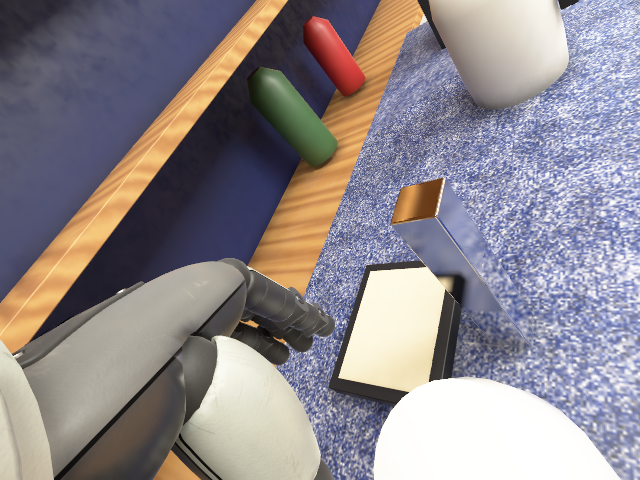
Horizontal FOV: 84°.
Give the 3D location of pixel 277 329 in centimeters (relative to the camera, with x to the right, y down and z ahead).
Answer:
(-2.1, 4.4, 17.3)

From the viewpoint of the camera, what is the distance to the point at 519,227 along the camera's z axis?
0.469m

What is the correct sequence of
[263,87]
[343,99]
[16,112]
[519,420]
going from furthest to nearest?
[343,99] > [263,87] > [16,112] > [519,420]

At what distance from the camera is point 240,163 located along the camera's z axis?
961 millimetres

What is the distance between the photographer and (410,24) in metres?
1.214

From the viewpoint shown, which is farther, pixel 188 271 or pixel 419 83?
pixel 419 83

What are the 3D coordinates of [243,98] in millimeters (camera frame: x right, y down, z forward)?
(-215, -398, 995)

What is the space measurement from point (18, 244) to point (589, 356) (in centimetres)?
83.0

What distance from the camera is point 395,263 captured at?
0.542m

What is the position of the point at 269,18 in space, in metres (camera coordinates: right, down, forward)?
(-0.102, -0.447, 0.715)

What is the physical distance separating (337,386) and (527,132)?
483 mm

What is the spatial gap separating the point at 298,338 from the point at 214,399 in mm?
112

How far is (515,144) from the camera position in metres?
0.559

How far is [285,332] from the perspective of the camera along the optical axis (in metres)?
0.177

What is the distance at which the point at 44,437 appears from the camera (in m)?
0.041

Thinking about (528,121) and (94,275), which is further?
(94,275)

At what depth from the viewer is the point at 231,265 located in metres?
0.113

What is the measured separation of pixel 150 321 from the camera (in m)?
0.069

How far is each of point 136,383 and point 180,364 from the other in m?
0.010

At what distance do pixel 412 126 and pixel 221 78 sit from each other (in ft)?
1.353

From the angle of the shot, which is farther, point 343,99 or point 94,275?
point 343,99

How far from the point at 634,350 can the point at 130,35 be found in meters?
1.016

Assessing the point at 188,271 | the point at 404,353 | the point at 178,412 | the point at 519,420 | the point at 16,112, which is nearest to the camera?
the point at 178,412
